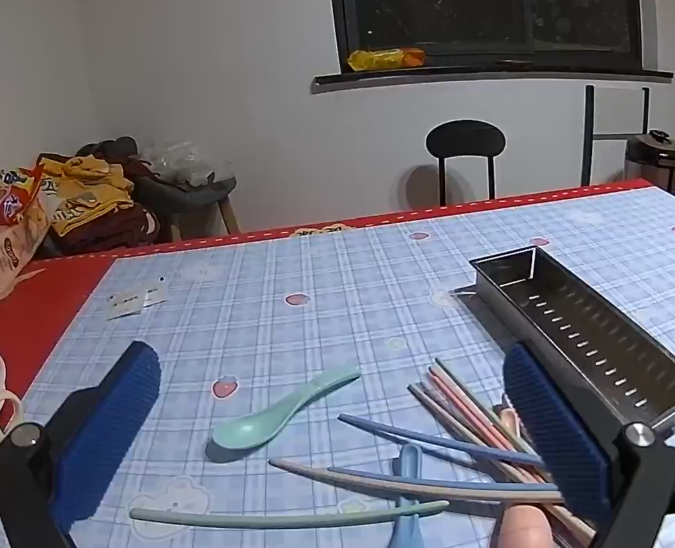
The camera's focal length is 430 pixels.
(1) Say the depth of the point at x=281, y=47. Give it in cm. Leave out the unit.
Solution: 120.0
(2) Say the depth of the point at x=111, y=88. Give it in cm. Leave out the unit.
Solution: 117.2
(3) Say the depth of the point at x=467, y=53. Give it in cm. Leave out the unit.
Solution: 134.6
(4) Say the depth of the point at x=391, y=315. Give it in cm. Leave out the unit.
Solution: 47.1
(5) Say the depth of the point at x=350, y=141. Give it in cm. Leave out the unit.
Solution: 136.1
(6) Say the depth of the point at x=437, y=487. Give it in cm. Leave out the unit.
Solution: 26.0
